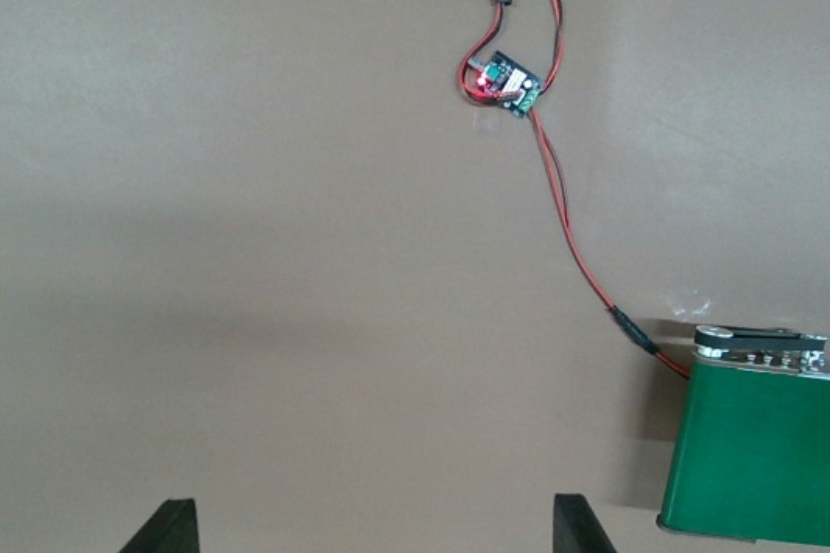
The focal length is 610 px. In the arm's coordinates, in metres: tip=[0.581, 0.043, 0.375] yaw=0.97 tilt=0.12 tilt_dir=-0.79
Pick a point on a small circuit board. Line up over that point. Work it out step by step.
Small circuit board: at (503, 77)
Spot straight below the gripper: (415, 262)
Error right in the picture ~ 0.077 m
Error up in the picture ~ 0.157 m
Picture right, in the arm's axes = (cos(yaw), sin(yaw)) = (cos(0.97), sin(0.97)) = (0.565, 0.825)
Picture up, in the arm's axes = (-sin(yaw), cos(yaw)) = (-0.825, 0.565)
Move = error right * picture right + error up * picture up = 0.077 * (0.565, 0.825) + 0.157 * (-0.825, 0.565) = (-0.086, 0.152) m
Goal = tip + move = (0.581, 0.043) + (-0.086, 0.152) = (0.495, 0.195) m
Length of the move = sqrt((-0.086)**2 + 0.152**2) = 0.175 m
Lined up before the move (within 0.02 m)? 0.175 >= 0.02, so no
